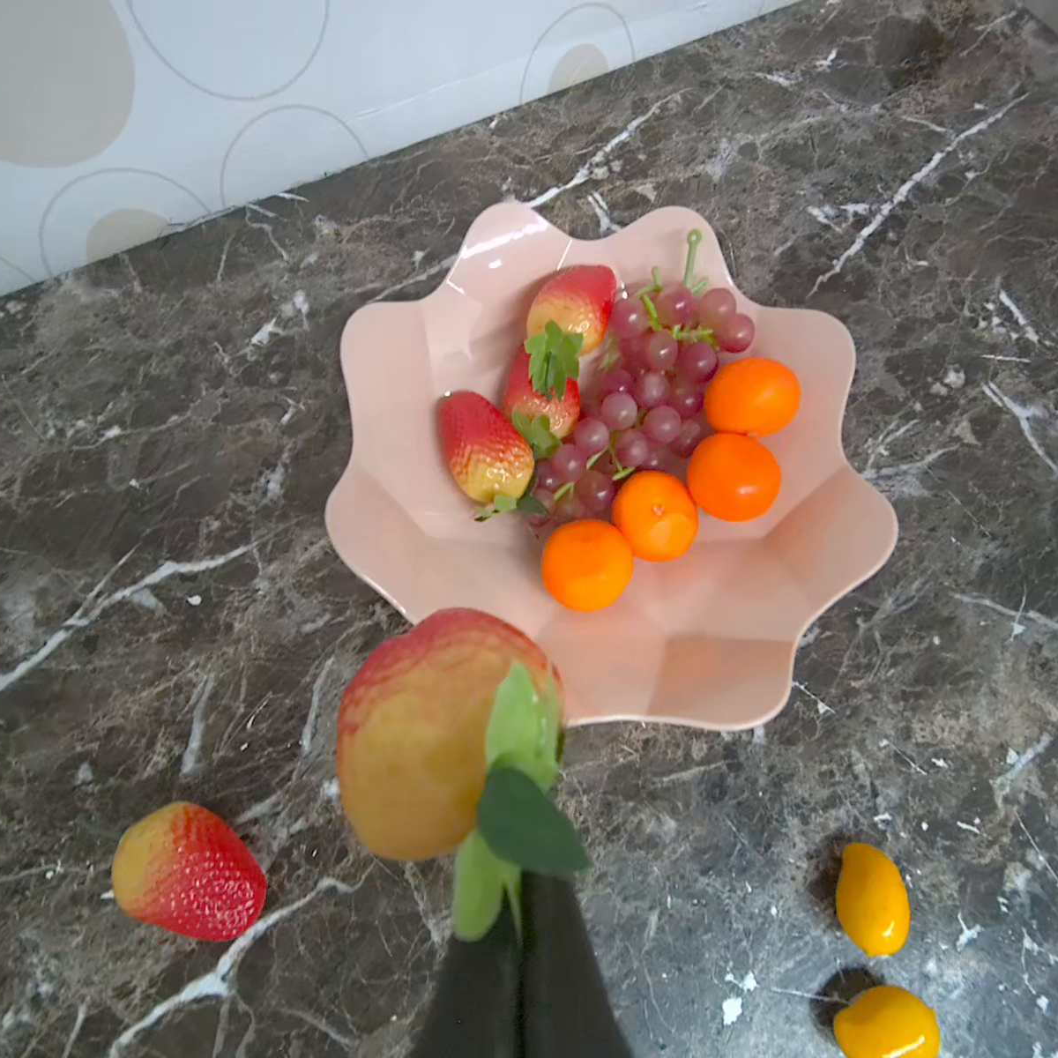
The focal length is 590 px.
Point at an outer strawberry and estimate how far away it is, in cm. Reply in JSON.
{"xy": [485, 450], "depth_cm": 27.9}
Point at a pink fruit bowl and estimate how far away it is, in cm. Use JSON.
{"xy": [685, 655], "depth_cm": 26.2}
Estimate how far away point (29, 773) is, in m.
0.267
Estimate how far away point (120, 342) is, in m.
0.343
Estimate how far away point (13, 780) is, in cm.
26.6
